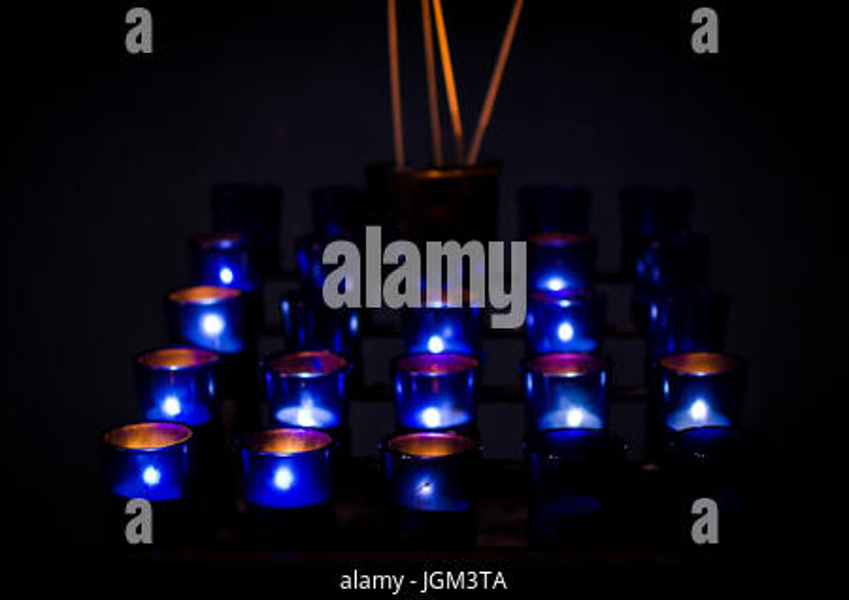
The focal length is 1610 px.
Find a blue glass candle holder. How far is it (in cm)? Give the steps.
Position in the image: (574, 483)
Endpoints: (565, 542), (582, 429)
Span in pixels = sqrt((582 - 565)^2 + (542 - 429)^2) = 114 px
Actual span ≈ 6.9 cm
Distance = focal length * actual span / span in pixels = 1610 * 6.9 / 114 = 97.4 cm
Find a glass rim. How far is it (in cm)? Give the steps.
Position in the image: (148, 436)
Endpoints: (100, 438), (193, 433)
Span in pixels = sqrt((193 - 100)^2 + (438 - 433)^2) = 93 px
Actual span ≈ 6.0 cm
Distance = focal length * actual span / span in pixels = 1610 * 6.0 / 93 = 103.9 cm
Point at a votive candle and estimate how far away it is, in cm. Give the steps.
Position in the image: (699, 389)
Endpoints: (655, 395), (744, 382)
Span in pixels = sqrt((744 - 655)^2 + (395 - 382)^2) = 90 px
Actual span ≈ 6.0 cm
Distance = focal length * actual span / span in pixels = 1610 * 6.0 / 90 = 107.3 cm
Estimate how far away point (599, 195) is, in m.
1.494
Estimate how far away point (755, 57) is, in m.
1.460
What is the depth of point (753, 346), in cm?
152.7
